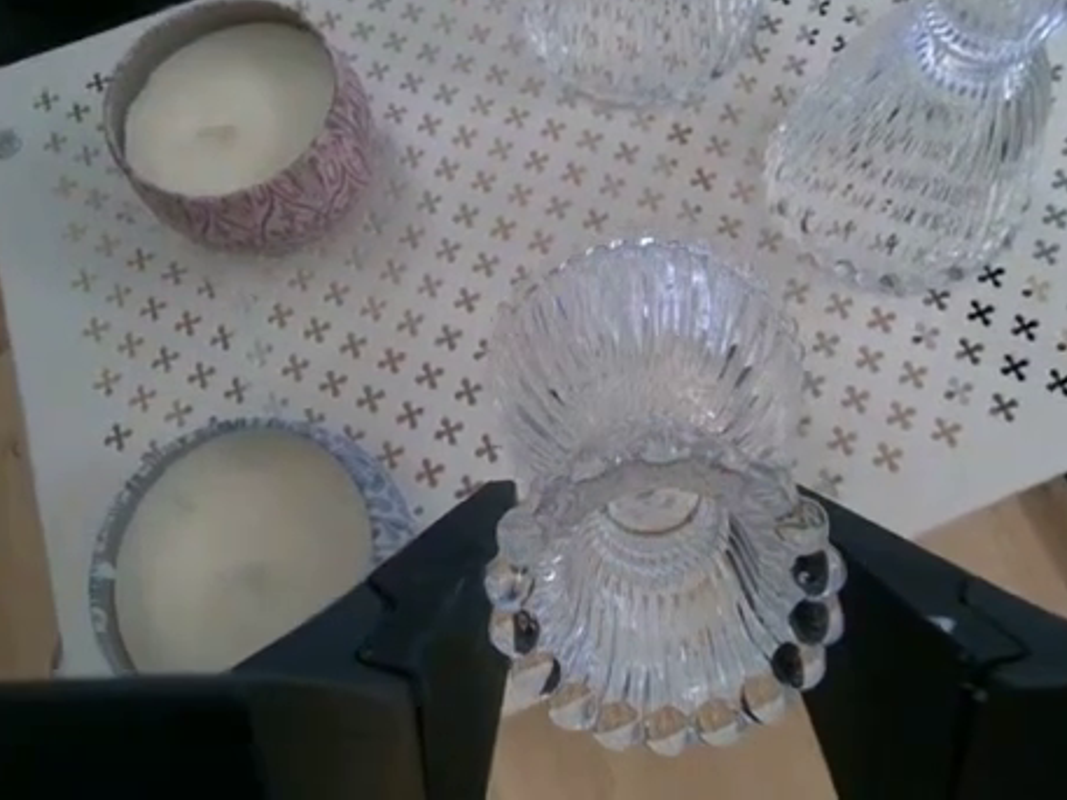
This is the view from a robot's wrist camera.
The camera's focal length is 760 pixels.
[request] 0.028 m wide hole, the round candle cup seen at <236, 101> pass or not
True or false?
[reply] false
